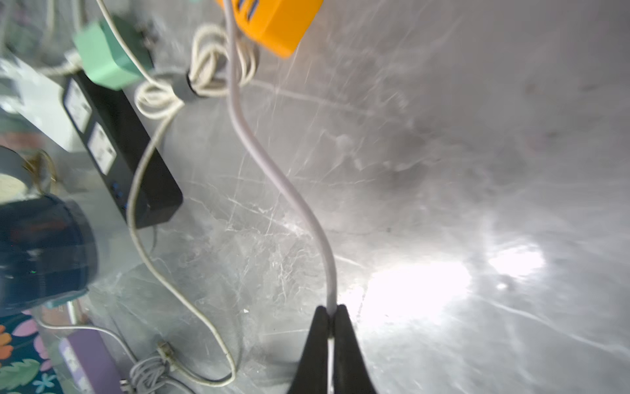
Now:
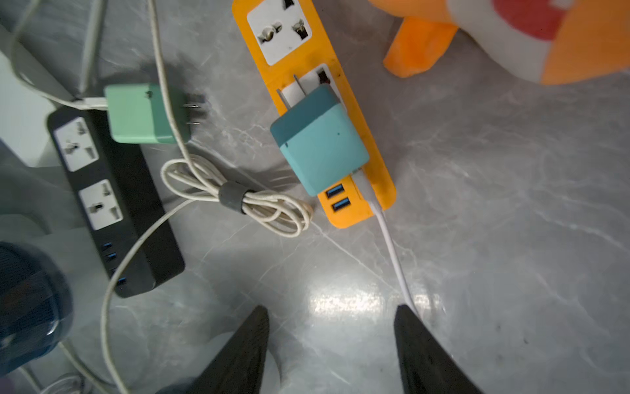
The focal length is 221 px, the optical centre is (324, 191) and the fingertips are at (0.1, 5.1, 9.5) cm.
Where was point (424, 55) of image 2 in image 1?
out of view
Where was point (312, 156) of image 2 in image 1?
out of view
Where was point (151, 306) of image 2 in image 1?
[172, 249]
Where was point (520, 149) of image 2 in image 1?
out of view
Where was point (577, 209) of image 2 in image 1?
out of view
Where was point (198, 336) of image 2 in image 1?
[210, 264]
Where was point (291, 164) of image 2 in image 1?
out of view
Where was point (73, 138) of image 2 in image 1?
[76, 103]
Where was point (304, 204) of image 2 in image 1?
[243, 52]
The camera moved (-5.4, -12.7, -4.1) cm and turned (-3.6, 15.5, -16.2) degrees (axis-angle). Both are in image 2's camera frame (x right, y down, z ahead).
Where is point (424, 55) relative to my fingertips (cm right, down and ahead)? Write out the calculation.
Match in image 1: out of view, so can't triangulate
Estimated depth ≈ 14.0 cm
Right of the camera ≈ 6.3 cm
Down from the camera ≈ -8.0 cm
Offset = (right, down, depth) − fingertips = (6.3, -8.0, 14.0) − (0.1, 5.1, 9.5) = (6.2, -13.1, 4.5) cm
Is that point where the fingertips would close? no
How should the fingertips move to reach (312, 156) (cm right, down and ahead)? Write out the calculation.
Match in image 1: out of view, so can't triangulate
Estimated depth ≈ 12.1 cm
Right of the camera = (x − centre x) × depth / focal length = (312 − 324) × 12.1 / 221 = -0.7 cm
Down from the camera = (y − centre y) × depth / focal length = (156 − 191) × 12.1 / 221 = -1.9 cm
Offset = (right, down, depth) − fingertips = (-0.7, -1.9, 12.1) − (0.1, 5.1, 9.5) = (-0.8, -7.0, 2.6) cm
Is that point where the fingertips would close? no
